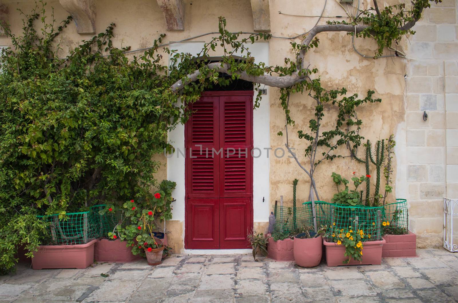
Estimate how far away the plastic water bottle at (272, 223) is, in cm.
562.5
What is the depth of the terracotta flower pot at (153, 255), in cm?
528.1
